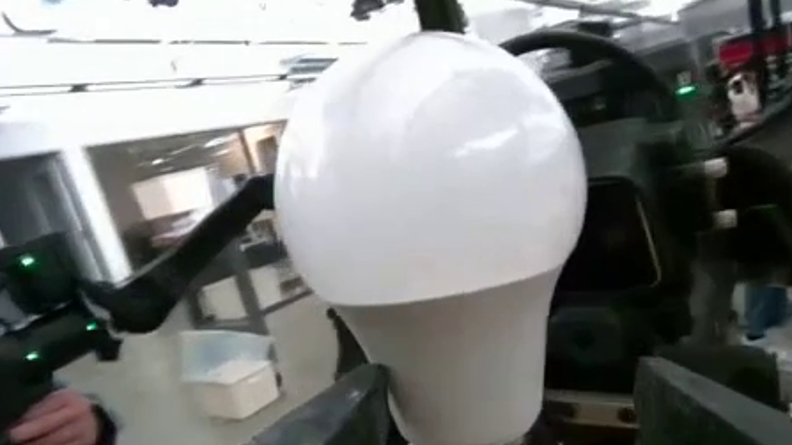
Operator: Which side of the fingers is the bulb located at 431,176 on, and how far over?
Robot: Left by 0.015 m.
